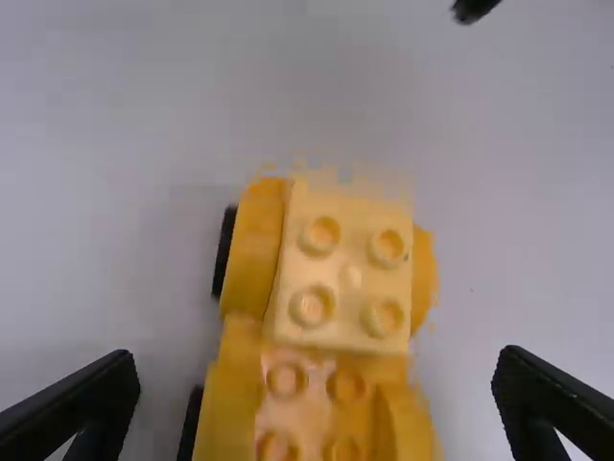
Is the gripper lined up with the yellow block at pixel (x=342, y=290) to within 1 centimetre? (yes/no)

no

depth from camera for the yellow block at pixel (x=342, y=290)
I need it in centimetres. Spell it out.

eight centimetres

